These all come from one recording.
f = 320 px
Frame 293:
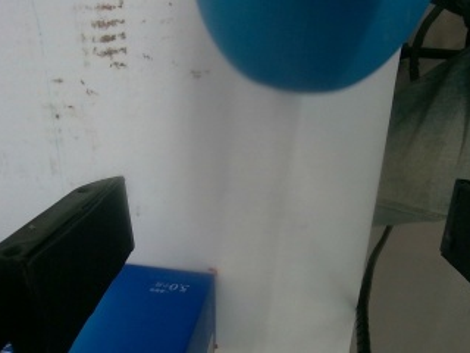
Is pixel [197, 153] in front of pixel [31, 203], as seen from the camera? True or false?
true
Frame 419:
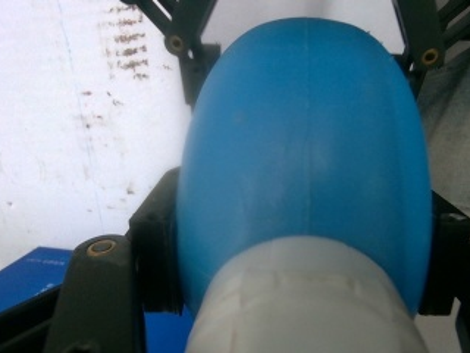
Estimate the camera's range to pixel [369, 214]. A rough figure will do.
7 centimetres
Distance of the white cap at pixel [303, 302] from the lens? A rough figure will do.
5 centimetres
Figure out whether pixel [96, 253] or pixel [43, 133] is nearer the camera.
pixel [96, 253]
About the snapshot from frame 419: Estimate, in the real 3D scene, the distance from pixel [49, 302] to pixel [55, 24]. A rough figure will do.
30 centimetres
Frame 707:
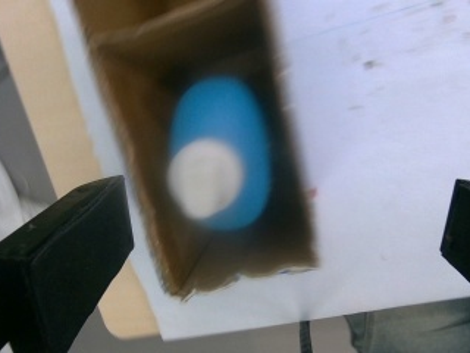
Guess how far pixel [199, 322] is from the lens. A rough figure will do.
38 centimetres
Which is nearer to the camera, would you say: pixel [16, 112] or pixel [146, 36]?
pixel [146, 36]
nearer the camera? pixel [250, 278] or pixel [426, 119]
pixel [426, 119]
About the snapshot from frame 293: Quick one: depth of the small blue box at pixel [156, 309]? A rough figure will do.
27 centimetres
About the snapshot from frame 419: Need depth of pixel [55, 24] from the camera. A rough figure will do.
30 centimetres
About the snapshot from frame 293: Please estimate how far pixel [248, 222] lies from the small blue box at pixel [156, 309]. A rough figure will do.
11 centimetres
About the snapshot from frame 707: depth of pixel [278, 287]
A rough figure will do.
35 centimetres
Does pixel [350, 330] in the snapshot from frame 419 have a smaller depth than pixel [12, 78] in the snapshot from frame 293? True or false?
true
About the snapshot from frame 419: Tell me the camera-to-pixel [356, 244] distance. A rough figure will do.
7 centimetres
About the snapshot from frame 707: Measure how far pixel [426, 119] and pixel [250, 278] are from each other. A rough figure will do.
25 centimetres
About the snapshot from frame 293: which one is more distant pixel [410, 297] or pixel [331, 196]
pixel [410, 297]
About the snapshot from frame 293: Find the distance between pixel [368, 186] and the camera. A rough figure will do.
27 centimetres
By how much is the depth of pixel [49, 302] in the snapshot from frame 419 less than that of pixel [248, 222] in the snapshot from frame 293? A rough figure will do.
23 centimetres
